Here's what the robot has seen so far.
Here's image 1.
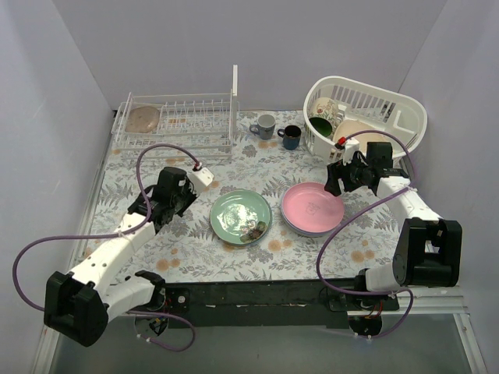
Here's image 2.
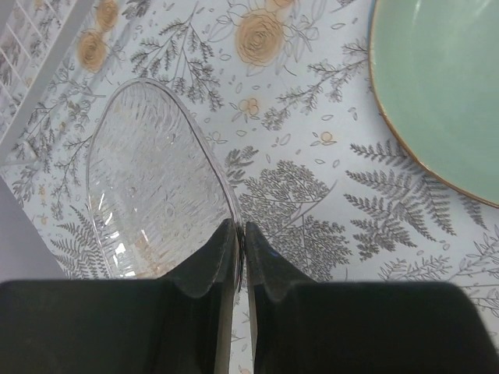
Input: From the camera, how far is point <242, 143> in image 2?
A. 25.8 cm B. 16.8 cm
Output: A
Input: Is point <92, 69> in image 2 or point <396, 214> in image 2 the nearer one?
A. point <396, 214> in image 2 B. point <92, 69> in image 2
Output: A
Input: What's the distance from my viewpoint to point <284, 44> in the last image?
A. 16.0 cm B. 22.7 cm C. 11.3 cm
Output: B
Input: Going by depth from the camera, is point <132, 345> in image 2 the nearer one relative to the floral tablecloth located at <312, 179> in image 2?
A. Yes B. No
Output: A
